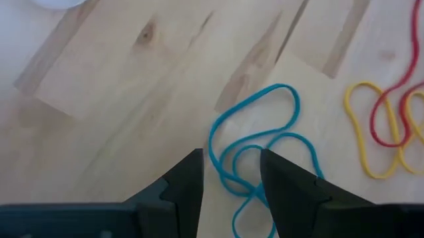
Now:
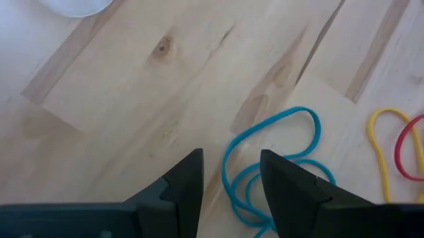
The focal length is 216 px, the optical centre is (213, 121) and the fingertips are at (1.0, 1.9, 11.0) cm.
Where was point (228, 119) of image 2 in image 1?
[212, 100]
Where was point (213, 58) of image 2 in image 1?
[195, 43]
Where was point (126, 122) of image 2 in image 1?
[116, 108]
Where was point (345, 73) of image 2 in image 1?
[321, 51]
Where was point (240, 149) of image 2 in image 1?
[224, 126]
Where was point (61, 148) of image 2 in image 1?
[56, 135]
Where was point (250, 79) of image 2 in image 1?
[231, 61]
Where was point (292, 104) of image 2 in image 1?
[273, 81]
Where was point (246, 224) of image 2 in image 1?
[234, 194]
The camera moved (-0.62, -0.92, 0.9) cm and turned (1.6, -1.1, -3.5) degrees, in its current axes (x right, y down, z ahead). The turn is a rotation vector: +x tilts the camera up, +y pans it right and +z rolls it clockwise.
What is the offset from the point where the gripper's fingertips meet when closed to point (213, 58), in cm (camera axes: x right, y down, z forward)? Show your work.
Match in image 1: (195, 43)
Lens distortion: small
With the camera's turn undone = (195, 43) rotated by (-1.6, 1.1, 3.5) degrees = (204, 49)
Parallax in x = 204 - 213 = -9 px, too small to triangulate
Depth by eye ≈ 13.5 cm
Right of the camera = (x - centre x) · depth / focal length = (213 - 213) · 13.5 / 216 = 0.0 cm
Down from the camera = (y - centre y) · depth / focal length = (58 - 121) · 13.5 / 216 = -3.9 cm
Offset = (right, down, depth) - fingertips = (0.0, -3.9, 13.5) - (1.0, 1.9, 11.0) = (-1.0, -5.8, 2.5) cm
Between the fingers? no
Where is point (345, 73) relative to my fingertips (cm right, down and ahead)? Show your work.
Match in image 1: (321, 51)
Lens distortion: small
With the camera's turn undone = (321, 51) rotated by (-1.6, 1.1, 3.5) degrees = (329, 64)
Parallax in x = 329 - 345 = -16 px
Pixels from centre = 329 - 213 = 116 px
Depth = (focal length · move right - pixels from centre · move ahead) / parallax = (216 · (-0.62) - 116 · 0.9) / (-16) = (-133.92 - 104.4) / (-16) = -238.32 / (-16) = 14.9 cm
Right of the camera = (x - centre x) · depth / focal length = (345 - 213) · 14.9 / 216 = 9.1 cm
Down from the camera = (y - centre y) · depth / focal length = (73 - 121) · 14.9 / 216 = -3.3 cm
Offset = (right, down, depth) - fingertips = (9.1, -3.3, 14.9) - (1.0, 1.9, 11.0) = (8.1, -5.2, 3.9) cm
Between the fingers? no
